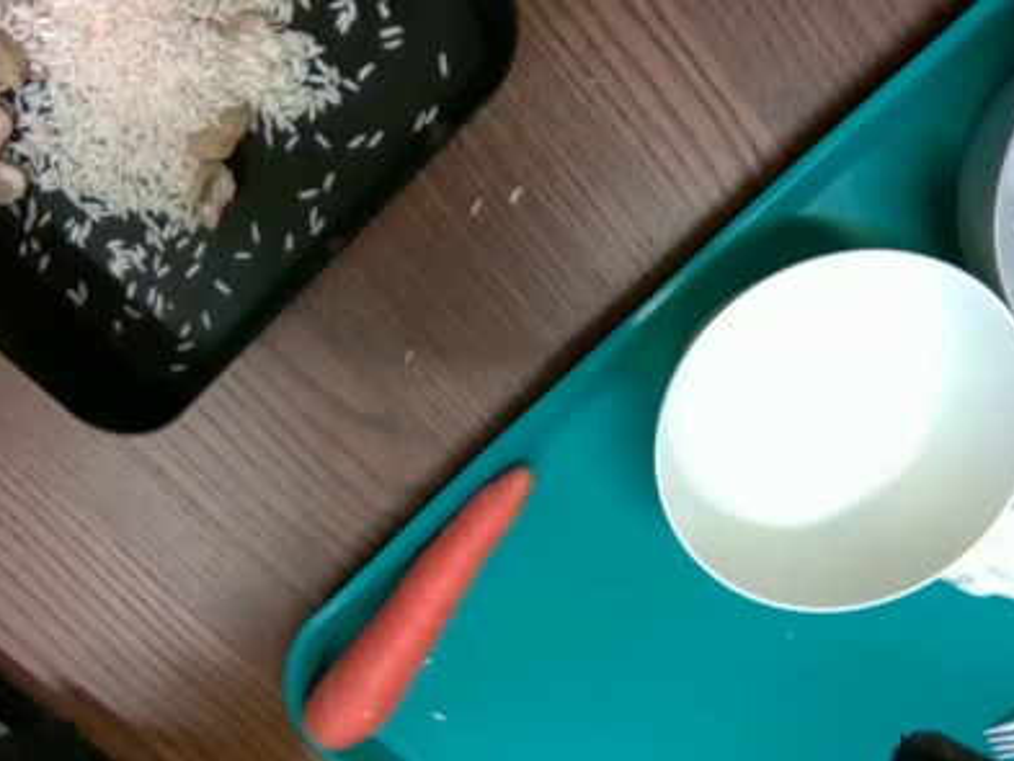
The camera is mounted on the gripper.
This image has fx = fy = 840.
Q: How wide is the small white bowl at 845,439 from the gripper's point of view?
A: ~4.7 inches
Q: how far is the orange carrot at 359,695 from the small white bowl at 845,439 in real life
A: ~8.0 inches
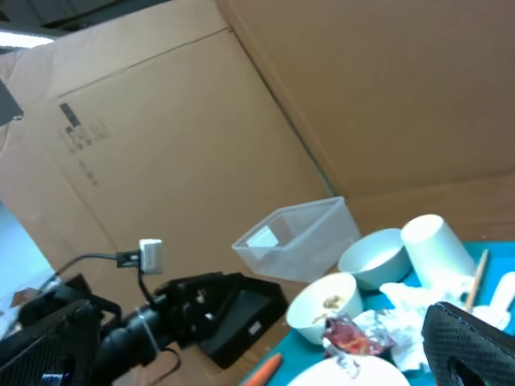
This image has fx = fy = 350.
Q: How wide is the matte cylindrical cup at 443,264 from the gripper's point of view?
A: ~2.5 inches
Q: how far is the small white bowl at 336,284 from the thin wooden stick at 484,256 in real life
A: ~8.4 inches
